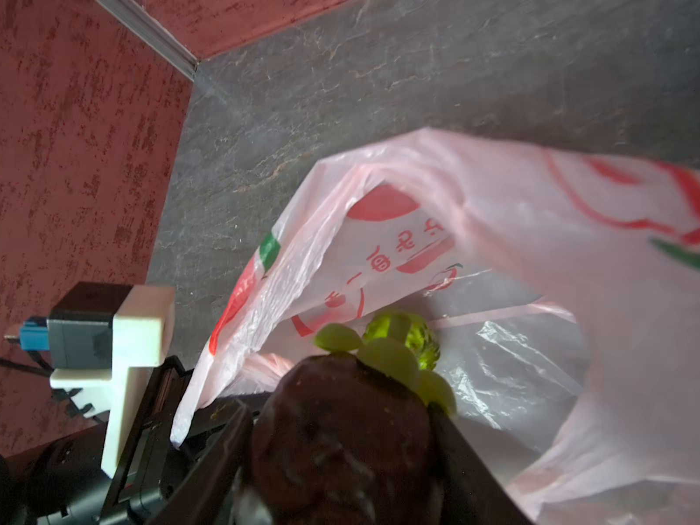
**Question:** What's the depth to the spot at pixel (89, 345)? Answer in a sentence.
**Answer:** The spot at pixel (89, 345) appears at a camera distance of 13.9 cm.

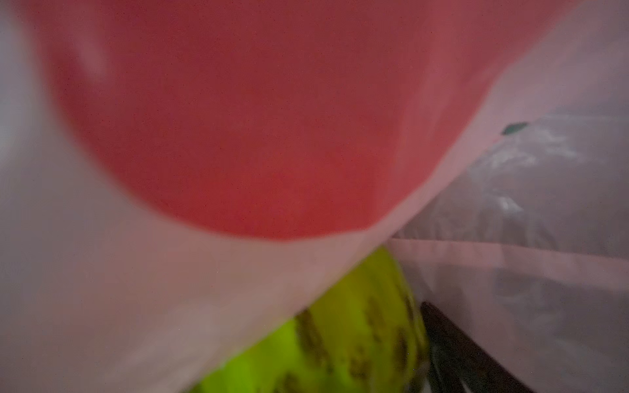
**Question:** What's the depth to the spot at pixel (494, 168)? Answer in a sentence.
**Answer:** The spot at pixel (494, 168) appears at a camera distance of 9.0 cm.

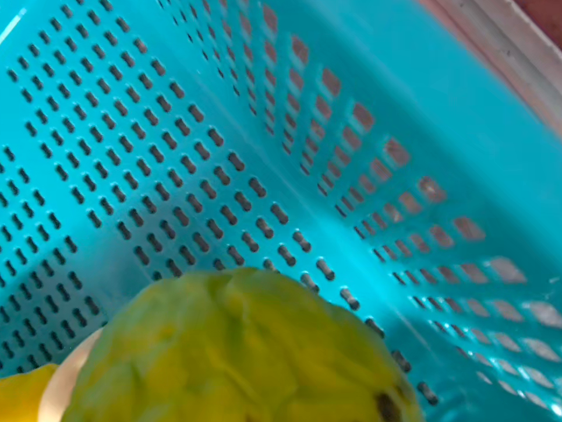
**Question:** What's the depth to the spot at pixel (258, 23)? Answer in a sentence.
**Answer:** The spot at pixel (258, 23) appears at a camera distance of 10.1 cm.

